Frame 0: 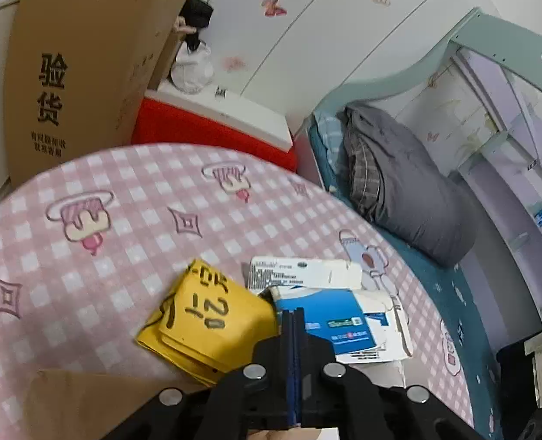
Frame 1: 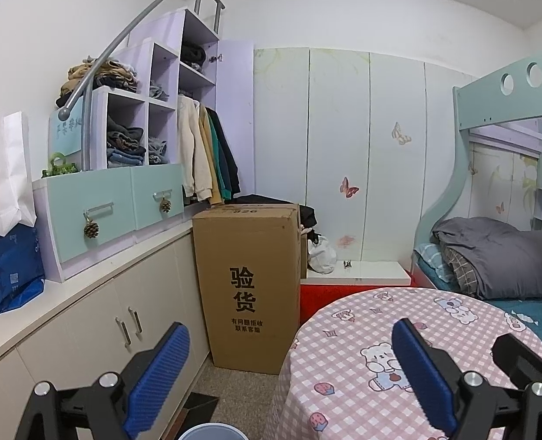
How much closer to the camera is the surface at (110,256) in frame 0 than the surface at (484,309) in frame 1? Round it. 34 centimetres
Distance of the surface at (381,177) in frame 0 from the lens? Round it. 92 centimetres
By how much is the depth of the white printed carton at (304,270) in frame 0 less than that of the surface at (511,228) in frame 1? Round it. 108 centimetres
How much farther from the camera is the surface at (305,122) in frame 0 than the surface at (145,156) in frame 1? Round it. 41 centimetres
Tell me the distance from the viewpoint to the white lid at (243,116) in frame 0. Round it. 110 centimetres
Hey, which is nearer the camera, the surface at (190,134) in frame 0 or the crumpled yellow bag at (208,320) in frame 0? the crumpled yellow bag at (208,320) in frame 0
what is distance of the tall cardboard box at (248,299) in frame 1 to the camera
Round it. 115 centimetres
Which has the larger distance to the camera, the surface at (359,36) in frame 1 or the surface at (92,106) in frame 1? the surface at (359,36) in frame 1
